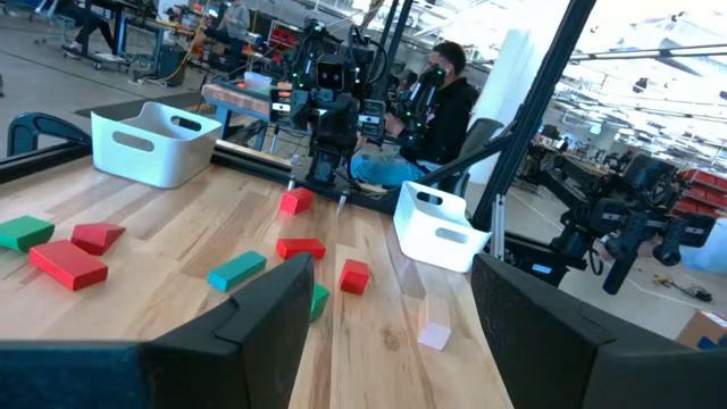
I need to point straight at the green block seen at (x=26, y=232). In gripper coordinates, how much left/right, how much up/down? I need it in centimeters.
left by 32.6 cm, down by 8.1 cm
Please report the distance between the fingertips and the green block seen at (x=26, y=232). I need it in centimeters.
39.7 cm
